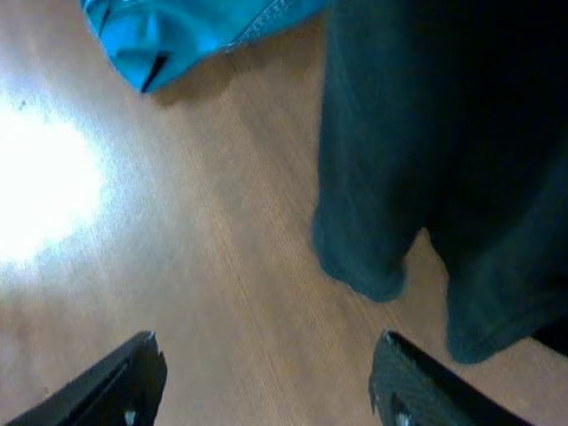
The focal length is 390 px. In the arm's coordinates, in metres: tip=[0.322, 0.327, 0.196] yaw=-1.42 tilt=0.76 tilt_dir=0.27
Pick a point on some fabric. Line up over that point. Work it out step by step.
Fabric: at (160, 34)
Where the gripper would land: (298, 345)
Offset right in the picture ≈ -0.112 m
Offset up in the picture ≈ 0.254 m
Picture right, in the arm's axes = (cos(yaw), sin(yaw)) = (cos(-1.42), sin(-1.42)) = (0.150, -0.989)
Picture up, in the arm's axes = (-sin(yaw), cos(yaw)) = (0.989, 0.150)
Move = offset right * picture right + offset up * picture up = -0.112 * (0.150, -0.989) + 0.254 * (0.989, 0.150) = (0.234, 0.149) m
Target = tip + move = (0.322, 0.327) + (0.234, 0.149) = (0.556, 0.476) m
Distance to move = sqrt(0.234^2 + 0.149^2) = 0.277 m
Lined up before the move (within 0.02 m)? 0.277 >= 0.02, so no
